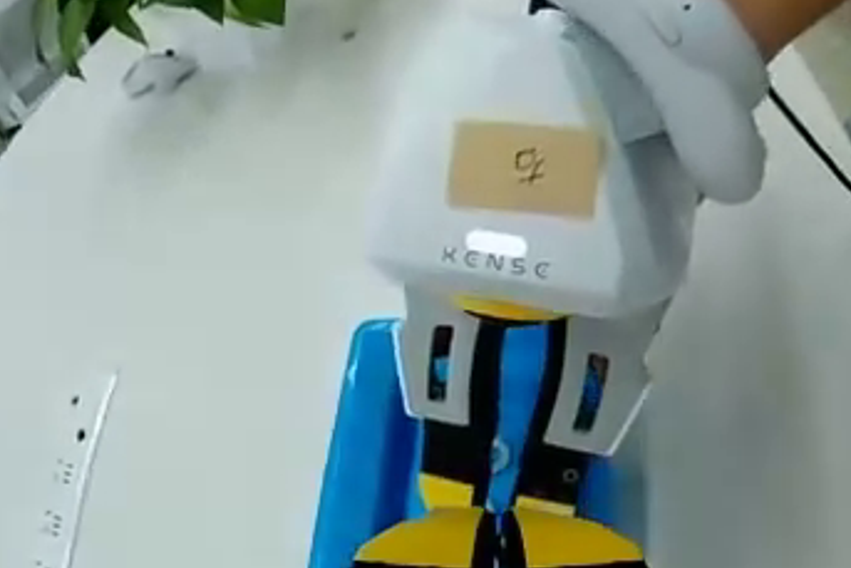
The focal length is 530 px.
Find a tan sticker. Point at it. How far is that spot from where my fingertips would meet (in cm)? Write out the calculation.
Where the fingertips would meet: at (509, 518), depth ≈ 11.6 cm
Tan sticker: at (514, 169), depth ≈ 8.7 cm
Ahead = object depth - fingertip depth = 8.7 - 11.6 = -2.9 cm
Right of the fingertips ≈ 0.0 cm
Down from the fingertips ≈ -7.6 cm
Distance = sqrt(ahead^2 + right^2 + down^2) = sqrt((-2.9)^2 + 0.0^2 + (-7.6)^2) = 8.1 cm
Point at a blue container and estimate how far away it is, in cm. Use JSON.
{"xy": [375, 445], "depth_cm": 25.0}
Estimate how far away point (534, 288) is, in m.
0.089
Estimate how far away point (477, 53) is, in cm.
9.1
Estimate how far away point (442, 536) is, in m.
0.095
